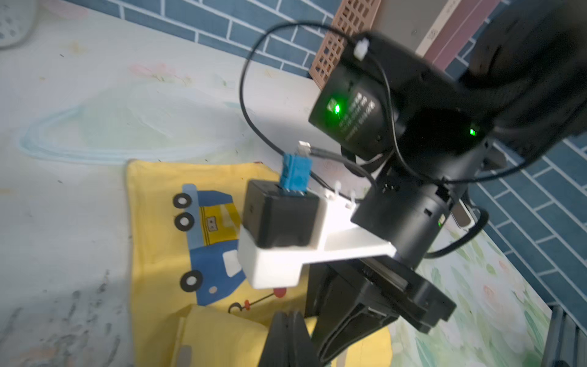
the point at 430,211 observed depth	12.8 centimetres
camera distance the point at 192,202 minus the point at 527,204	-29.5 centimetres
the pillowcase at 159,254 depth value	17.9 centimetres
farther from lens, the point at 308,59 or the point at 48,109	the point at 308,59
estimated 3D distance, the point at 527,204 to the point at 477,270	27.1 centimetres
